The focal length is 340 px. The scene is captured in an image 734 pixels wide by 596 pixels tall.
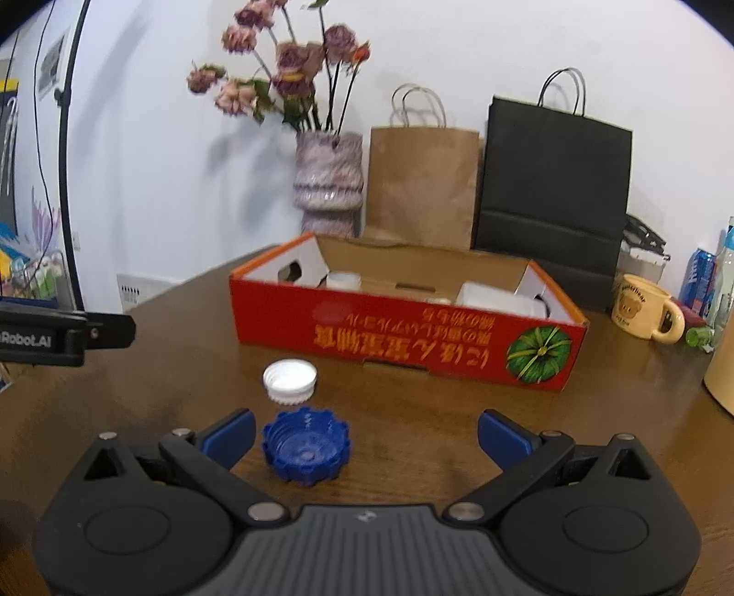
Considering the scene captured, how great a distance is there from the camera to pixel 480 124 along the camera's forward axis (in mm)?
521

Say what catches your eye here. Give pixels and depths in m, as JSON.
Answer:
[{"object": "plastic cap", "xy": [306, 452], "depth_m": 0.188}, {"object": "yellow mug", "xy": [646, 314], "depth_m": 0.386}, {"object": "brown counter", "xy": [412, 413], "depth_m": 0.249}]

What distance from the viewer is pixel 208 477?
65 millimetres

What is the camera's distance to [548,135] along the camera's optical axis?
1.353 ft

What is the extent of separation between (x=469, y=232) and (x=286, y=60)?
0.41 metres

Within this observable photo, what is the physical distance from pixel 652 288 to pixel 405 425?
1.653 ft

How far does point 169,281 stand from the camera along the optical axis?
3.004 ft

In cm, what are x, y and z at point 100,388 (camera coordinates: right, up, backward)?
(-24.1, -5.1, -23.4)

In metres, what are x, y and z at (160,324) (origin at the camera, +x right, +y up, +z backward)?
(-0.246, 0.008, -0.350)

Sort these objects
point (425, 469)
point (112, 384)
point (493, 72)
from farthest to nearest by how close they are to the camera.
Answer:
point (493, 72), point (112, 384), point (425, 469)

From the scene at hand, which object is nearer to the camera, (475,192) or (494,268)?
(494,268)

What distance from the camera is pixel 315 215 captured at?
58.2 centimetres

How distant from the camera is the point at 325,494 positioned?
0.18m

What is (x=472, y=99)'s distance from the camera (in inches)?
19.83

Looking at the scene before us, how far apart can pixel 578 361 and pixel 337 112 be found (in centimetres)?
61.5

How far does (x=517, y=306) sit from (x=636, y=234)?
372mm

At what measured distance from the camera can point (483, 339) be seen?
0.880 ft

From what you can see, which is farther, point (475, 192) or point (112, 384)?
point (475, 192)
